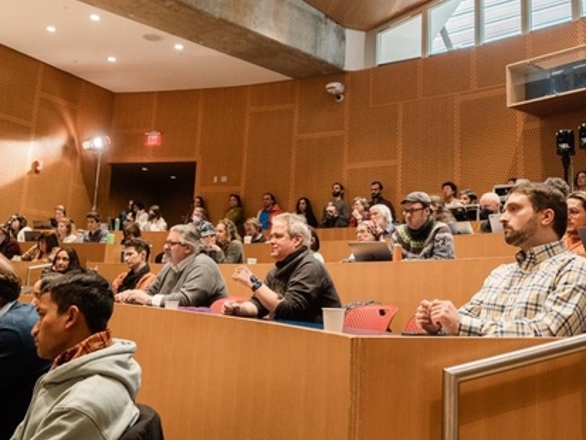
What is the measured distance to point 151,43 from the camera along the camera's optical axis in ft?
31.3

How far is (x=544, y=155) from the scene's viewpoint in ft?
25.0

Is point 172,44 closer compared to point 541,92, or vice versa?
point 541,92

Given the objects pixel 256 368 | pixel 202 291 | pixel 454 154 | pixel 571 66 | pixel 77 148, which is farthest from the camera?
pixel 77 148

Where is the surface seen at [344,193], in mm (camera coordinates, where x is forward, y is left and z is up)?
(9919, -796, 418)

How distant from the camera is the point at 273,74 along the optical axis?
1060cm

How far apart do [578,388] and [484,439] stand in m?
0.36

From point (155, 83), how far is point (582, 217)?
30.9 feet

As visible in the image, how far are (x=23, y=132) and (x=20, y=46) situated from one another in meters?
1.36

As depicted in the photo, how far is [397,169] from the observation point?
934 cm

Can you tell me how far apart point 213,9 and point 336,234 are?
10.9ft

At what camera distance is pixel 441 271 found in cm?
356

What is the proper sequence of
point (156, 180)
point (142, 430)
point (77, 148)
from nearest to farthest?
point (142, 430) → point (77, 148) → point (156, 180)

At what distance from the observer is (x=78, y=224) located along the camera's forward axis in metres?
11.8

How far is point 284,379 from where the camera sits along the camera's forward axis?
2014 mm

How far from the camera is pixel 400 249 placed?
4.74 m

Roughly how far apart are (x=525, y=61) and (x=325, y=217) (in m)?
3.50

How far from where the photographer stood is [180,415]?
265 centimetres

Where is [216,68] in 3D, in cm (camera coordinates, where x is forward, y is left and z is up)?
(1046, 121, 245)

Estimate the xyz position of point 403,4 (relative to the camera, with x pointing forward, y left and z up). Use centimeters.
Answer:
(952, -168, 326)

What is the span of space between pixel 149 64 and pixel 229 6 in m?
2.76

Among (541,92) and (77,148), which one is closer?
(541,92)

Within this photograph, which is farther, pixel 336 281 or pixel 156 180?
pixel 156 180
